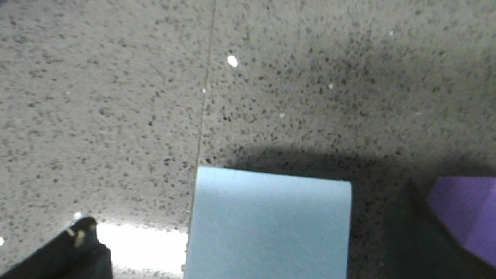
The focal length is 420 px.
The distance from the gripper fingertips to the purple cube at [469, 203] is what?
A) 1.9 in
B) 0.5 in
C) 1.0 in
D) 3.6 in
D) 3.6 in
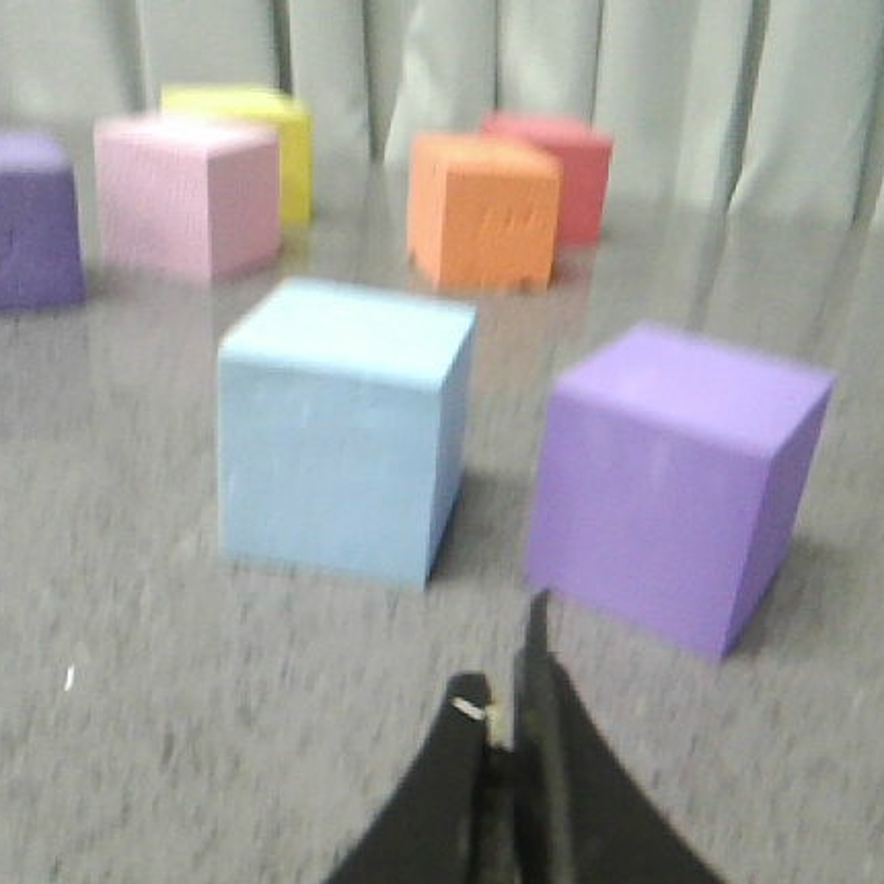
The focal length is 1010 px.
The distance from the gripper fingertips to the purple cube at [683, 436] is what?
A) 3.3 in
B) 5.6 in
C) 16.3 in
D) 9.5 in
B) 5.6 in
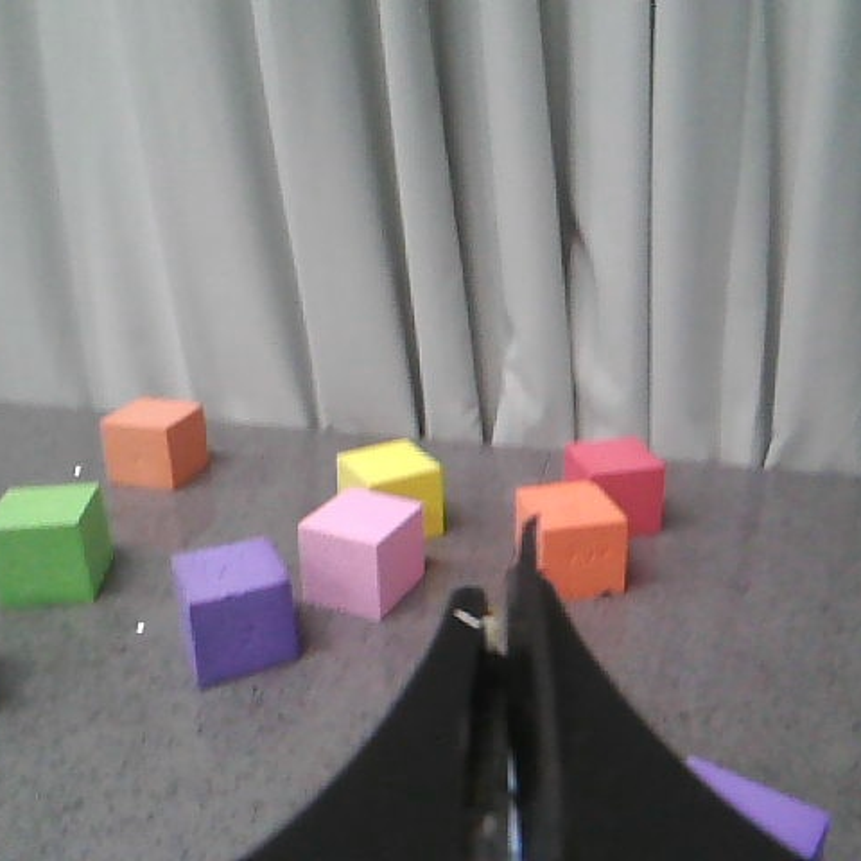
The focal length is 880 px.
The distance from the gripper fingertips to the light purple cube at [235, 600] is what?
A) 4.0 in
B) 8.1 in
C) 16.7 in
C) 16.7 in
